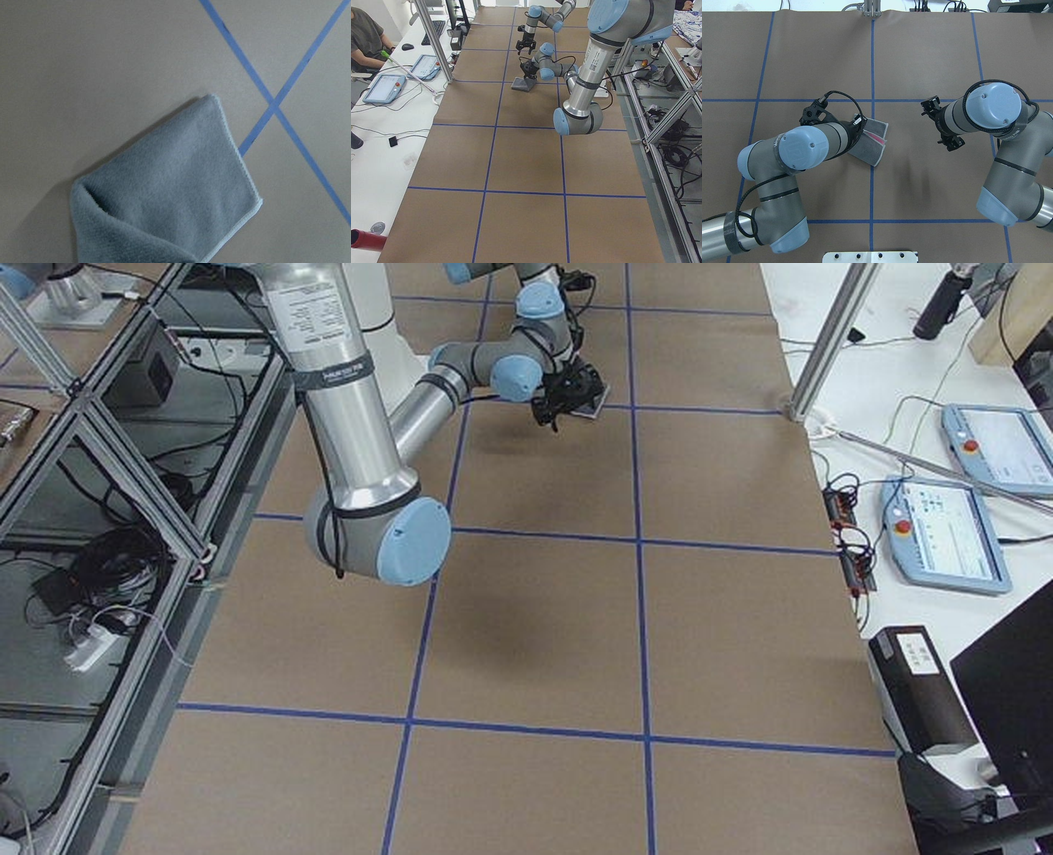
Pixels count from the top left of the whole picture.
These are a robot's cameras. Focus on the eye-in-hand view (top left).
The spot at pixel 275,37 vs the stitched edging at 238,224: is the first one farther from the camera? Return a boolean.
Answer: true
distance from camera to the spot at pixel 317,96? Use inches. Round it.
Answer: Maybe 14 inches.
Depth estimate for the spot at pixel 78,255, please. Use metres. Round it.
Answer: Its depth is about 0.19 metres.
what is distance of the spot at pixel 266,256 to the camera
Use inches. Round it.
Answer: The depth is 11 inches.
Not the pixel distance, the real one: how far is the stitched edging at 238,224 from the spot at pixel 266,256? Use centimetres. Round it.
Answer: roughly 5 centimetres
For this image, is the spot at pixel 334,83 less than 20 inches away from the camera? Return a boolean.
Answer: true
